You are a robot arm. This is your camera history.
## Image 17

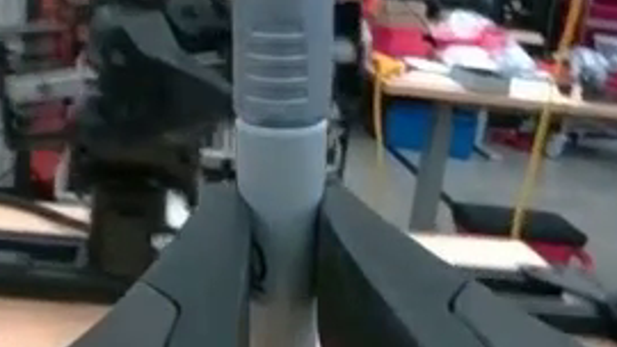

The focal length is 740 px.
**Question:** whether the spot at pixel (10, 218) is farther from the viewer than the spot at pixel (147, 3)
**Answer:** Yep

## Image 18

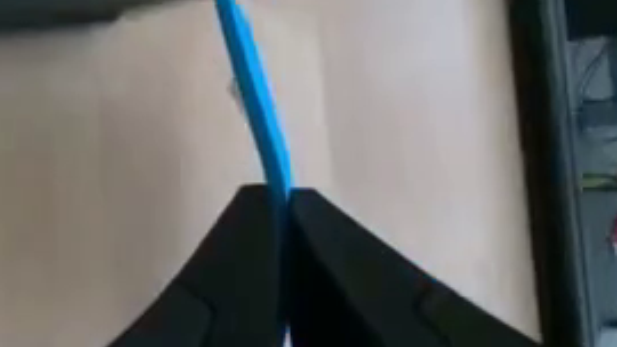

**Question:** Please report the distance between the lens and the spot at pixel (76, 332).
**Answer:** Depth: 18.4 cm.

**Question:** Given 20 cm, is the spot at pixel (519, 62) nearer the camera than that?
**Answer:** Nope

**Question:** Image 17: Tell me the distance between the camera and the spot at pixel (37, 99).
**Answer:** 32.4 cm.

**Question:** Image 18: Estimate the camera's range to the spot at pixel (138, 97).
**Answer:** It's roughly 20.1 cm from the lens.

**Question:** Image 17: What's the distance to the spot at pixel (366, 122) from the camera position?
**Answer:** The depth is 241.3 cm.

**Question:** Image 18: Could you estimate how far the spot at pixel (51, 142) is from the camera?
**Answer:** It's 17.7 cm away.

